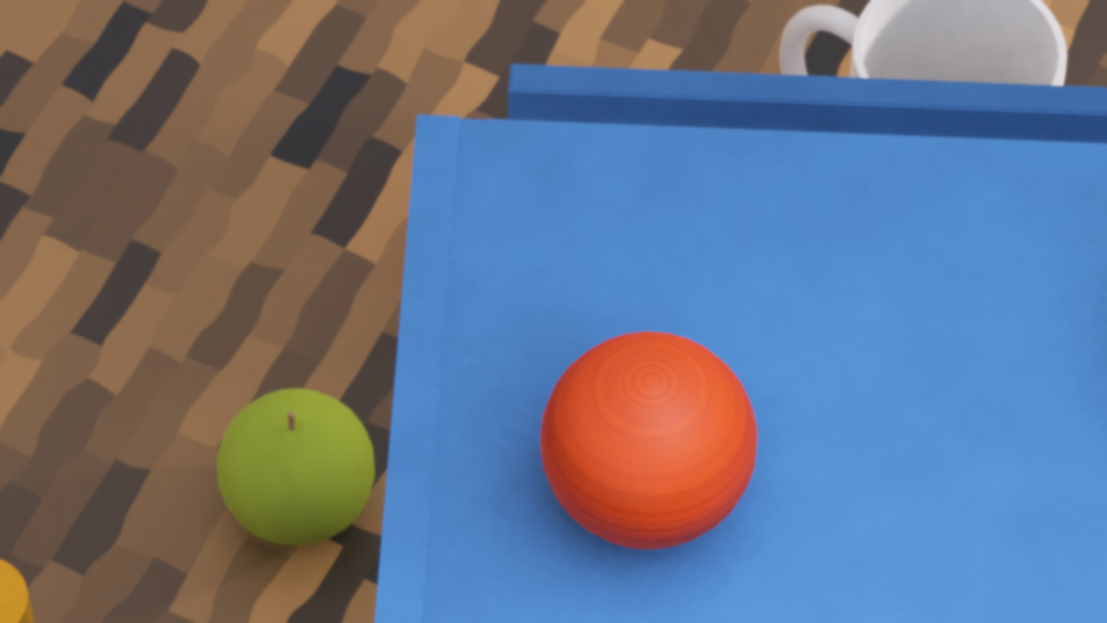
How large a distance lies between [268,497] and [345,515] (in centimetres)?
3.2

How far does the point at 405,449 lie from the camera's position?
41.07 inches

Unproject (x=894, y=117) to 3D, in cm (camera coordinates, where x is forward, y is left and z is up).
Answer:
(130.5, -11.5, 6.5)

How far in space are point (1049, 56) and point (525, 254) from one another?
506 mm

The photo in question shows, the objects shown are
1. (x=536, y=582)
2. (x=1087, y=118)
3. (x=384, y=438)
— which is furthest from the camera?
(x=384, y=438)

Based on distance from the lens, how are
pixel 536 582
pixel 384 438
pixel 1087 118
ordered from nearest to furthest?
pixel 536 582
pixel 1087 118
pixel 384 438

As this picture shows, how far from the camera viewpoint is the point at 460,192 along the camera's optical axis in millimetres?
1092

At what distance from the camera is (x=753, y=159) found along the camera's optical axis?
1099mm

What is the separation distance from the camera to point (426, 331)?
1.065 meters

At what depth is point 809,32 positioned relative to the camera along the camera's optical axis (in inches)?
61.39

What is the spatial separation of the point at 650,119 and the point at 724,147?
213 mm

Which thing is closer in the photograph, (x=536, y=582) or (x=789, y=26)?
(x=536, y=582)

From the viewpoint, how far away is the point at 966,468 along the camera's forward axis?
1041 millimetres

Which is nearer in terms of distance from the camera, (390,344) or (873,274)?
(873,274)

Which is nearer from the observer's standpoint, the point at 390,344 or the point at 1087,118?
the point at 1087,118

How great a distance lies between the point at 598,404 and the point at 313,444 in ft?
1.644

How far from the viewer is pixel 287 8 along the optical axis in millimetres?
1669

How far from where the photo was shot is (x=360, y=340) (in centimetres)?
157.2

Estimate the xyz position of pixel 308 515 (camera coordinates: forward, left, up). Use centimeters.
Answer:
(148.0, 9.4, -7.8)

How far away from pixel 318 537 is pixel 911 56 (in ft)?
1.035

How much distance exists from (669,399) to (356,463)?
1.681 feet

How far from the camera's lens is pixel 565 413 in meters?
0.996

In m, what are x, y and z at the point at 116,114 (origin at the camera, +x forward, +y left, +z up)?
(1.636, 0.185, 0.083)
